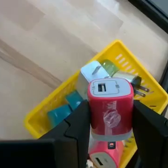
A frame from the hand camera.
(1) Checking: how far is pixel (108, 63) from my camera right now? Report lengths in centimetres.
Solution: 21.1cm
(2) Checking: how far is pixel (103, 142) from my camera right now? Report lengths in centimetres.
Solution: 16.3cm
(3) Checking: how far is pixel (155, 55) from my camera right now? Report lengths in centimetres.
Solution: 28.3cm
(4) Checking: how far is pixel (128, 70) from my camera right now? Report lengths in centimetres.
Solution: 21.5cm
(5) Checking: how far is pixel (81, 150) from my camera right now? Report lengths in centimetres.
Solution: 7.3cm
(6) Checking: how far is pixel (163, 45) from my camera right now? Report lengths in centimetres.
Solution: 29.3cm
